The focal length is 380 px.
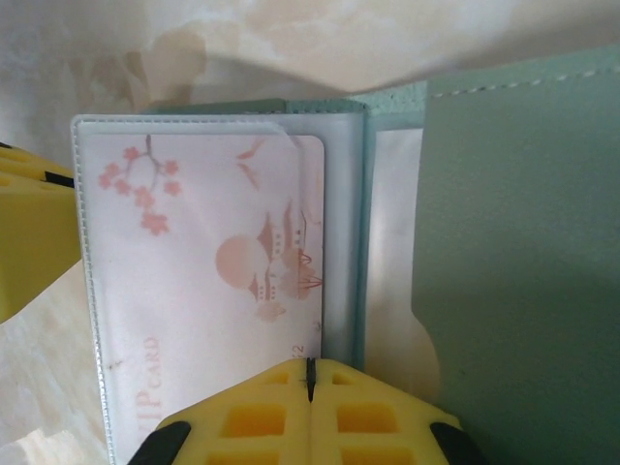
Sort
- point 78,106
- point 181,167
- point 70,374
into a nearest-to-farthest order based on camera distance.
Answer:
point 181,167
point 78,106
point 70,374

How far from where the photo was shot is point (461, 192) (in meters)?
0.07

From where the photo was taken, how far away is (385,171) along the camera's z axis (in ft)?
0.27

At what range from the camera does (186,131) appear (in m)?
0.09

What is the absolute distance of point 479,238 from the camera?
0.219 ft

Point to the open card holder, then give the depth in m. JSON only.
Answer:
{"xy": [522, 242], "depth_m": 0.062}

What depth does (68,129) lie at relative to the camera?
6.11 inches

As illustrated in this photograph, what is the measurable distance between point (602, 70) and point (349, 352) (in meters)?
0.07

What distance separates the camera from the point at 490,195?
6.5 centimetres

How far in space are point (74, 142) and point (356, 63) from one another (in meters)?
0.07

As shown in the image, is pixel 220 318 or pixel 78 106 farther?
pixel 78 106

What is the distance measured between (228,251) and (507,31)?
0.238 ft

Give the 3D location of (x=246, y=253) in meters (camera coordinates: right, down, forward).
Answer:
(-0.015, 0.004, 0.089)

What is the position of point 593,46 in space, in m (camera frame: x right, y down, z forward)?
(0.048, -0.033, 0.065)

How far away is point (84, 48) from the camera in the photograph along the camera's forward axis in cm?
14.2

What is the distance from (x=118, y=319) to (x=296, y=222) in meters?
0.05

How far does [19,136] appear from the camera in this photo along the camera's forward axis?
0.585 ft

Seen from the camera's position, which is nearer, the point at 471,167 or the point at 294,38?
the point at 471,167
